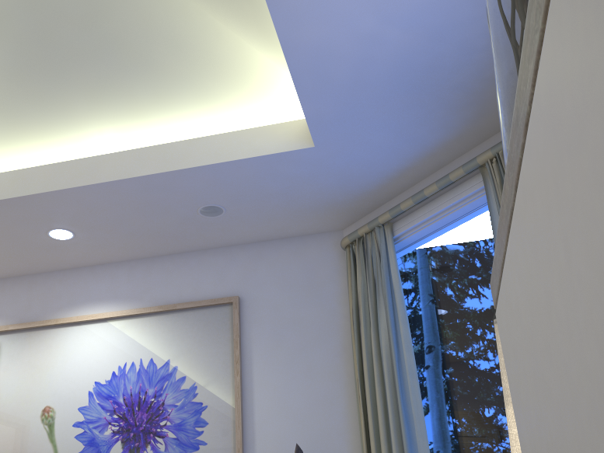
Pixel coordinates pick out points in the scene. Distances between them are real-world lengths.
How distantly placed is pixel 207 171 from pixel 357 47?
3.15 feet

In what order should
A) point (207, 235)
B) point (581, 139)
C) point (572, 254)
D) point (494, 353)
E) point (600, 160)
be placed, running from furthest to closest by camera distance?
1. point (207, 235)
2. point (494, 353)
3. point (572, 254)
4. point (581, 139)
5. point (600, 160)

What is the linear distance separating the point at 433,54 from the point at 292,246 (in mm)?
1503

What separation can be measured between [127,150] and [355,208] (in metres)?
1.14

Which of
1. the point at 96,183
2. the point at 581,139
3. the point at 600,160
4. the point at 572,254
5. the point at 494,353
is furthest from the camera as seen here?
the point at 96,183

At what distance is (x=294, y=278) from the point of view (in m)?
3.59

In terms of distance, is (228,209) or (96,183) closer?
(96,183)

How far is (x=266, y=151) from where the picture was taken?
2.96 m

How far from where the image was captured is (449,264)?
3079mm

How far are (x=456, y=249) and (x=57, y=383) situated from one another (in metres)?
2.17

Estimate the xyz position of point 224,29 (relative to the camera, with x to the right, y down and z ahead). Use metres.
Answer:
(-0.33, -0.83, 2.92)

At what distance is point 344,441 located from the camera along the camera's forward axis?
3186 millimetres

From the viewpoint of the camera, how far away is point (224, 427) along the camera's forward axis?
3.31 m

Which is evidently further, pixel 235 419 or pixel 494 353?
pixel 235 419

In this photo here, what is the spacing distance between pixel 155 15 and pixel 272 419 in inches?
75.6

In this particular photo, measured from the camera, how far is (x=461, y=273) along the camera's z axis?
301 cm

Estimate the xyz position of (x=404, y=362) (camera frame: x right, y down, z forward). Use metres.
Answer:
(0.45, 0.59, 3.01)

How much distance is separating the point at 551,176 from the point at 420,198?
111 inches

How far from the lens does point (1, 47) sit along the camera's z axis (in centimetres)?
300

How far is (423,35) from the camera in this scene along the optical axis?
2.35 meters

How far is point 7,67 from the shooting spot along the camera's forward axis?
3.05m

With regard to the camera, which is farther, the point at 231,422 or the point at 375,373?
the point at 231,422

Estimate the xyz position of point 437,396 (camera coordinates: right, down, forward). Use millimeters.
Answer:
(580, 732, 2967)
